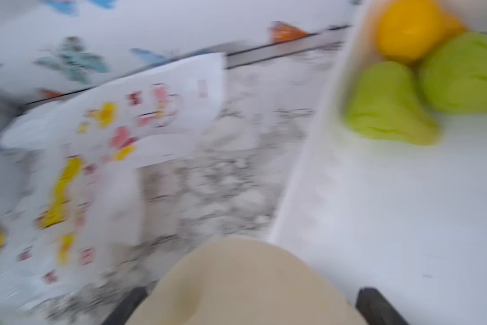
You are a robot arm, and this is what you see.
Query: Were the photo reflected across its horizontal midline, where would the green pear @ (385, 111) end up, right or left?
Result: right
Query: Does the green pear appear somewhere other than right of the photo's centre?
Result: no
